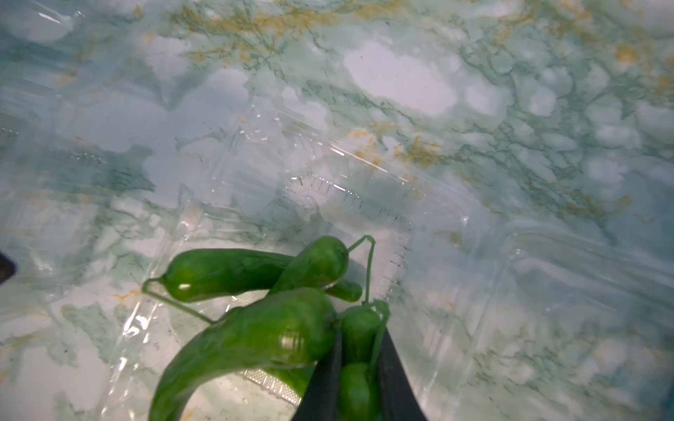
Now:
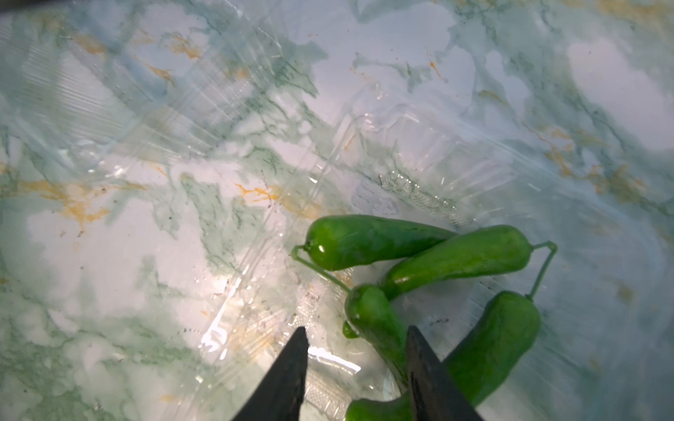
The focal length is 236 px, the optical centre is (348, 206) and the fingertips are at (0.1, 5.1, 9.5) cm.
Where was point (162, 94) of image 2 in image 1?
[18, 250]
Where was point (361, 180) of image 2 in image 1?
[216, 243]
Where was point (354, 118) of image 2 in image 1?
[192, 193]
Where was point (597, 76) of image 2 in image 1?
[374, 73]
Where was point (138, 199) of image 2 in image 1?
[31, 348]
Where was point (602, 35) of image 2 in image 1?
[366, 39]
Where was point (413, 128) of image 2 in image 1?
[241, 182]
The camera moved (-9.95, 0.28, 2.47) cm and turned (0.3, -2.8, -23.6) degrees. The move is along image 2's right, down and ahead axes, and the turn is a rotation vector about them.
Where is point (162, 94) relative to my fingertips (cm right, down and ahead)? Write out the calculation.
In image 1: (18, 250)
Lens distortion: small
With the camera's turn undone = (18, 250) rotated by (-0.3, 2.8, 23.6) degrees = (59, 123)
Parallax in x = 59 - 162 = -103 px
Pixels from centre = 59 - 348 = -289 px
Depth = (focal length * move right - pixels from centre * move ahead) / parallax = (236 * (-9.95) - (-289) * 2.47) / (-103) = (-2348.2 - (-713.83)) / (-103) = -1634.37 / (-103) = 15.9 cm
Right of the camera: about -12.7 cm
Down from the camera: about -7.0 cm
Offset = (right, down, depth) - fingertips = (-12.7, -7.0, 15.9) - (0.1, 5.1, 9.5) = (-12.8, -12.1, 6.4) cm
Would the fingertips close on that exact spot? no
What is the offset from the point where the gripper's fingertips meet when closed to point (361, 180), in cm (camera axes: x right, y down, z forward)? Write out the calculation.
In image 1: (216, 243)
Lens distortion: small
With the camera's turn undone = (216, 243) rotated by (-0.3, 2.8, 23.6) degrees = (227, 191)
Parallax in x = 227 - 361 = -134 px
Pixels from centre = 227 - 348 = -121 px
Depth = (focal length * move right - pixels from centre * move ahead) / parallax = (236 * (-9.95) - (-121) * 2.47) / (-134) = (-2348.2 - (-298.87)) / (-134) = -2049.33 / (-134) = 15.3 cm
Right of the camera: about 0.8 cm
Down from the camera: about -1.5 cm
Offset = (right, down, depth) - fingertips = (0.8, -1.5, 15.3) - (0.1, 5.1, 9.5) = (0.7, -6.6, 5.8) cm
Would the fingertips close on that exact spot? no
